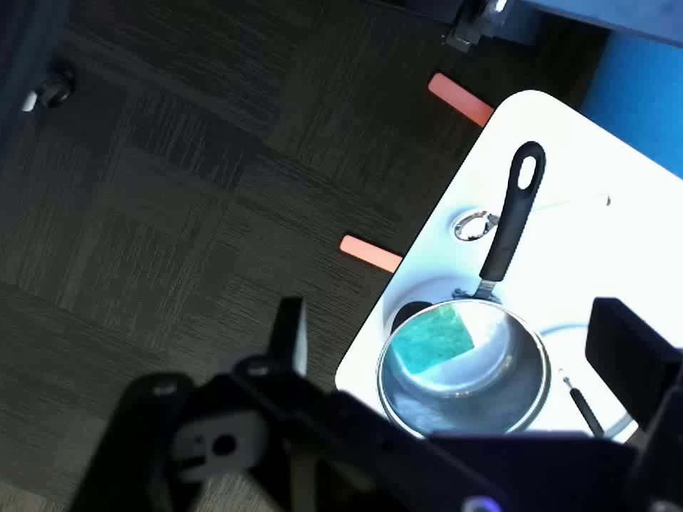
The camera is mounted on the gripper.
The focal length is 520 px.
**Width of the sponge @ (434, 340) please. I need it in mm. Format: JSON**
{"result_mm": 87}

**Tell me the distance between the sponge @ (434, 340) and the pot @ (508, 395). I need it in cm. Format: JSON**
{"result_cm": 10.0}

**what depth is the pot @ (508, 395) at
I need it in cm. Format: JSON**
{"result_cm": 58.3}

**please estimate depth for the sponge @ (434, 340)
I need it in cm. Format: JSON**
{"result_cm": 60.9}

